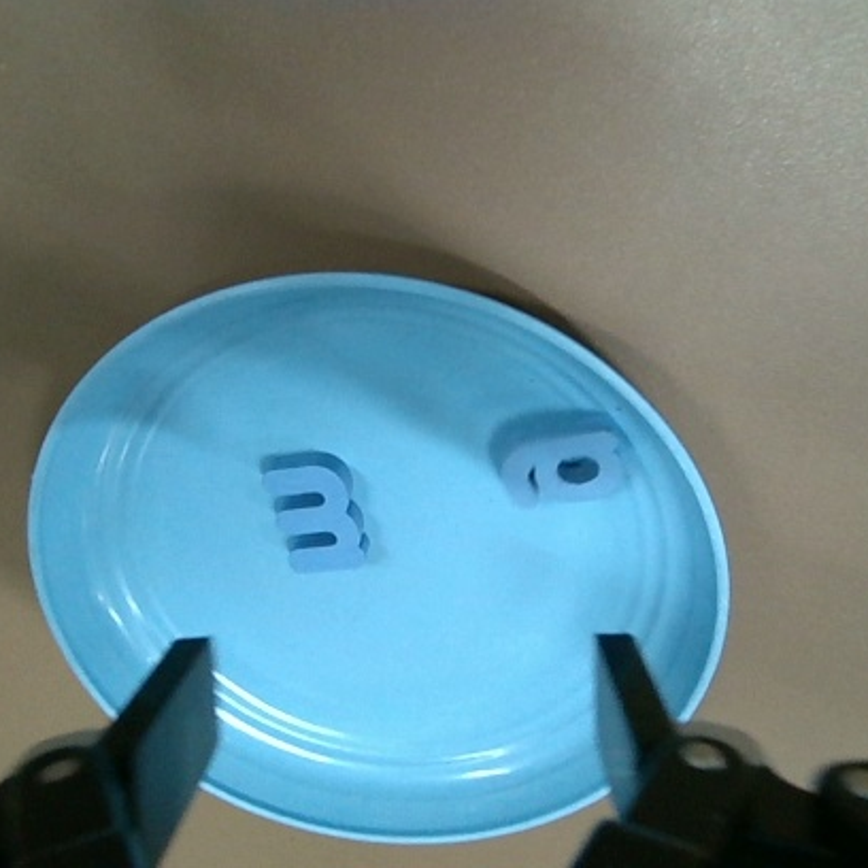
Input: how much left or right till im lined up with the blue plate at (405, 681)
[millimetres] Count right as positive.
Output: -6
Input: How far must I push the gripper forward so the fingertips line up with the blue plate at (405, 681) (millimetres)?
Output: 93
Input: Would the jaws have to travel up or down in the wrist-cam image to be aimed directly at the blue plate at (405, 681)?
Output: down
